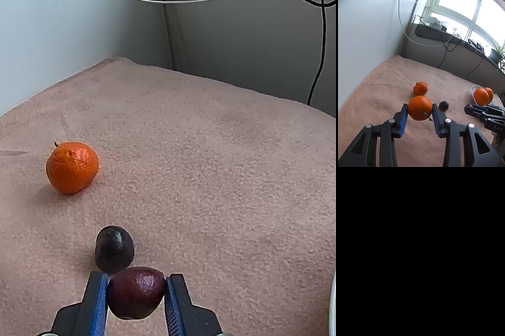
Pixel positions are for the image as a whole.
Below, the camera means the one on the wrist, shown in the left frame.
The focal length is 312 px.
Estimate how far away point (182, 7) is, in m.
0.429
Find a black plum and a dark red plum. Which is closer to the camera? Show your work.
Black plum: pixel (114, 249), depth ≈ 17.9 cm
Dark red plum: pixel (136, 299), depth ≈ 11.0 cm
Compare the depths: 11.0 < 17.9
Closer: dark red plum
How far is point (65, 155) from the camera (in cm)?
22.2
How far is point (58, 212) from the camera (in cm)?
23.0
